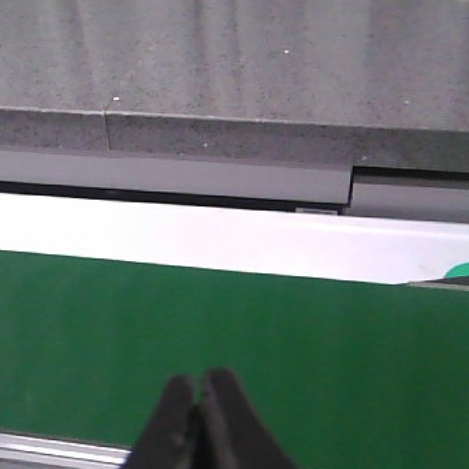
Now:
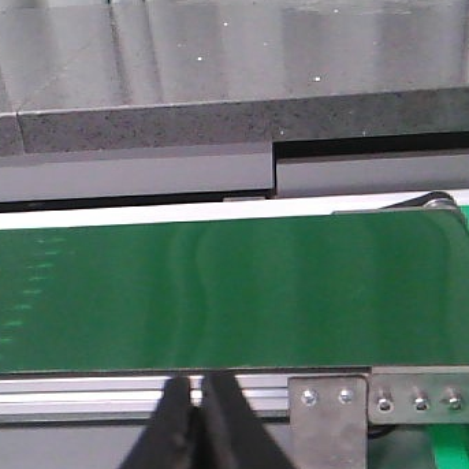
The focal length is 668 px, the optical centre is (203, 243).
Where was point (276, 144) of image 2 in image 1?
[357, 167]
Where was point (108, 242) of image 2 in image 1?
[190, 289]
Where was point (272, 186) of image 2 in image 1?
[346, 202]
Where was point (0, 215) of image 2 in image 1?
[80, 201]
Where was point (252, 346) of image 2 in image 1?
[322, 445]
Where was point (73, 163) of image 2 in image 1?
[153, 161]
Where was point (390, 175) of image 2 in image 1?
[467, 206]
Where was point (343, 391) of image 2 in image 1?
out of view
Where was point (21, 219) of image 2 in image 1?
[100, 209]
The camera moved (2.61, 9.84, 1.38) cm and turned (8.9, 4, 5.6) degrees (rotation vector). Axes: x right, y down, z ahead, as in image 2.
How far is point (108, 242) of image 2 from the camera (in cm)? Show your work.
Match in image 1: (190, 289)
Lens distortion: small
Without the rotation = (190, 289) rotated by (-8.9, -4, -5.6) degrees = (152, 399)
Parallax in y = 399 - 242 = 157 px
Pixels from centre = 399 - 243 = 156 px
Depth = (focal length * move down - pixels from centre * move ahead) / parallax = (668 * 9.84 - 156 * 1.38) / 157 = (6573.12 - 215.28) / 157 = 6357.84 / 157 = 40.5 cm
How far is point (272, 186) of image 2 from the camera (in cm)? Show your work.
Match in image 1: (346, 202)
Lens distortion: small
Without the rotation = (346, 202) rotated by (-8.9, -4, -5.6) degrees = (298, 294)
Parallax in y = 294 - 186 = 108 px
Pixels from centre = 294 - 243 = 51 px
Depth = (focal length * move down - pixels from centre * move ahead) / parallax = (668 * 9.84 - 51 * 1.38) / 108 = (6573.12 - 70.38) / 108 = 6502.74 / 108 = 60.2 cm
